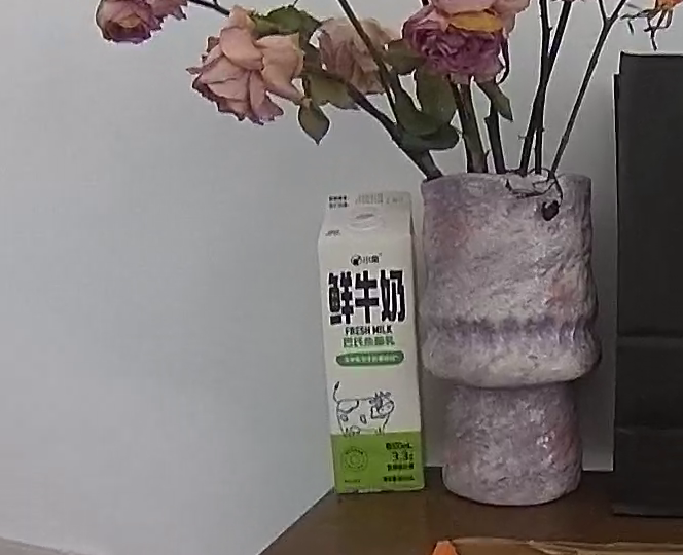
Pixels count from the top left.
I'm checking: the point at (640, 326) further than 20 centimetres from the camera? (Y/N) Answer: Y
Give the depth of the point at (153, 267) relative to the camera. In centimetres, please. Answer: Approx. 77.1 centimetres
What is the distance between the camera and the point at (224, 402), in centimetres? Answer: Approx. 74.9 centimetres
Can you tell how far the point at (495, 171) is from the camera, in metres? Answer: Approx. 0.512 metres
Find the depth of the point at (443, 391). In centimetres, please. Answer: Approx. 58.8 centimetres
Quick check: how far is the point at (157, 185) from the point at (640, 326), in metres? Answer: Approx. 0.491 metres
